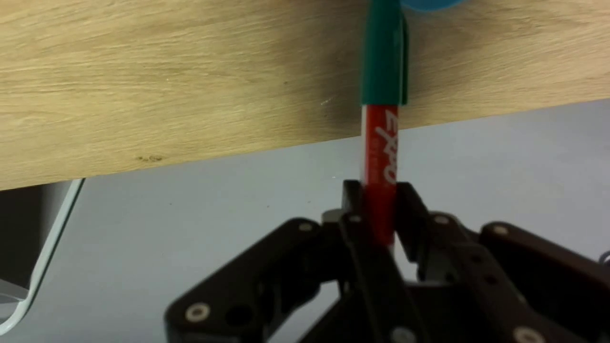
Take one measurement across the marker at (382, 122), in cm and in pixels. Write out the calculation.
Real size ~ 1.6 cm
Edges: (362, 122), (398, 123)
Size in the image = sqrt((398 - 362)**2 + (123 - 122)**2) = 36 px
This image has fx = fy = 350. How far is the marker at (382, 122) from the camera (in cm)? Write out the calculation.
Depth = focal length * real size / size in the image = 350 * 1.6 / 36 = 15.6 cm
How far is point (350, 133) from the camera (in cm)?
34.5
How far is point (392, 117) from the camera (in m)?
0.15
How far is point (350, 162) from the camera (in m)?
0.74
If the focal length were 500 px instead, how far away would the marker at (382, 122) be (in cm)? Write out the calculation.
Depth = focal length * real size / size in the image = 500 * 1.6 / 36 = 22.2 cm
